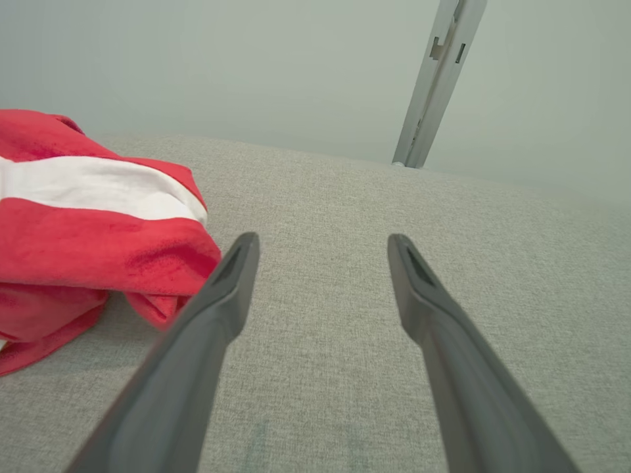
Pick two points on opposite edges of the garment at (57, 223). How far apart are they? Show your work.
Physical size ≈ 13.6 cm
Edge pixels: (57, 115), (57, 349)
Apparent size = 349 − 115 = 234 px
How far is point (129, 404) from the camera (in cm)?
5.5
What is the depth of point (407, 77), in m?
0.625
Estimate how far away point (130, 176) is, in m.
0.172
